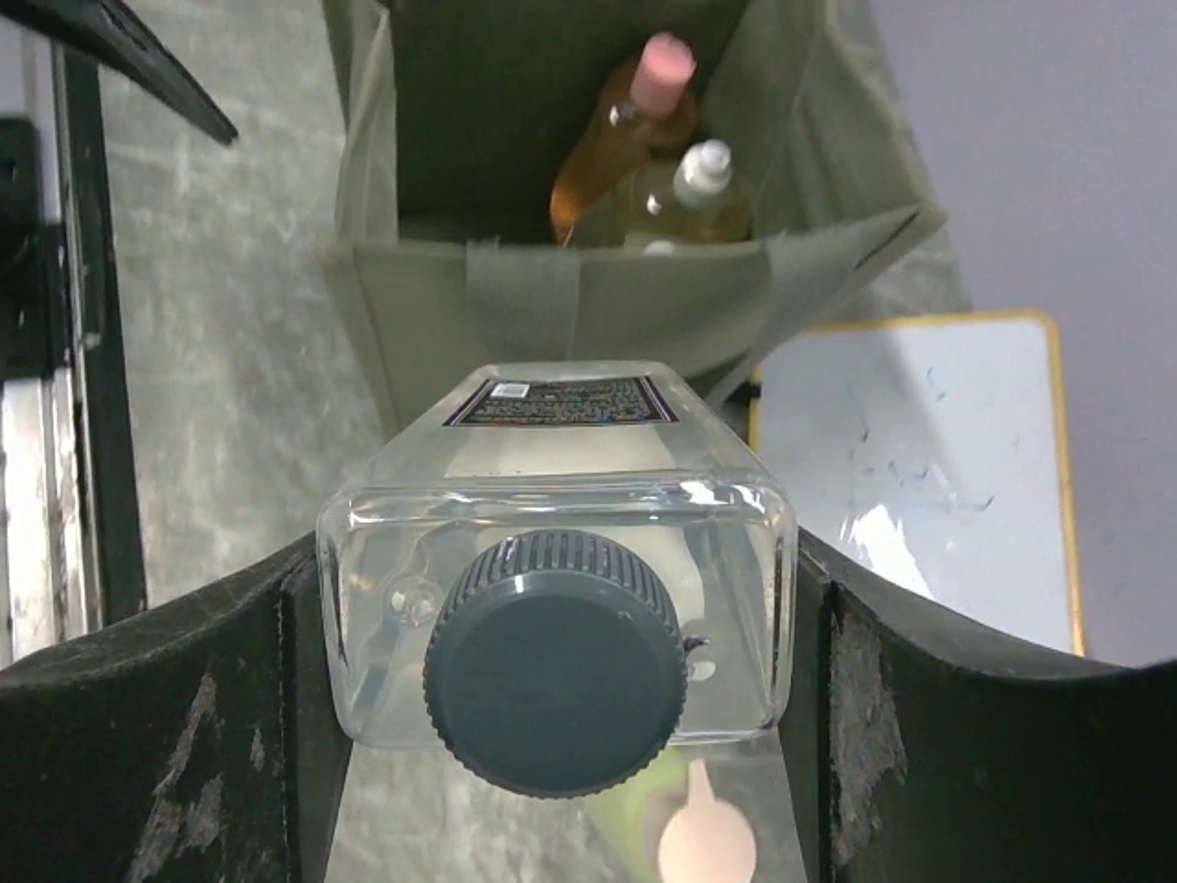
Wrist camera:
Operator: how wide would u say the black cap is
1: 70 mm
2: 33 mm
3: 148 mm
4: 16 mm
Robot: 2: 33 mm
Operator: Could you estimate how far the black cap is from the camera?
1: 91 mm
2: 43 mm
Robot: 1: 91 mm
Operator: How distant is the canvas bag at (468, 96) from the orange bottle at (648, 111)?
1: 260 mm
2: 56 mm
3: 120 mm
4: 562 mm
Robot: 3: 120 mm
Operator: I'd like the distance from the camera to the orange bottle at (648, 111).
1: 431 mm
2: 896 mm
3: 207 mm
Robot: 1: 431 mm
